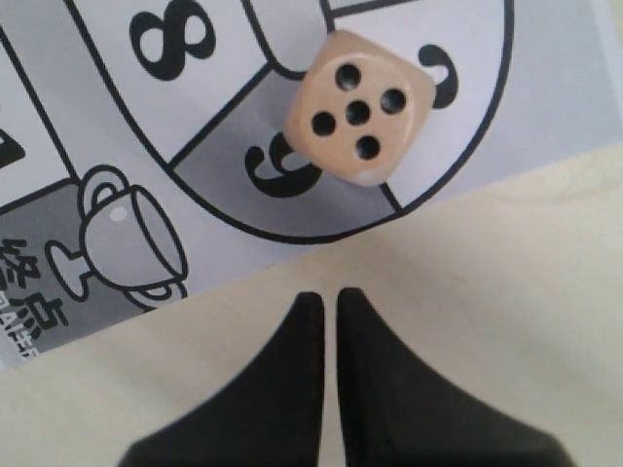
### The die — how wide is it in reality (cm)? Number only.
2.8

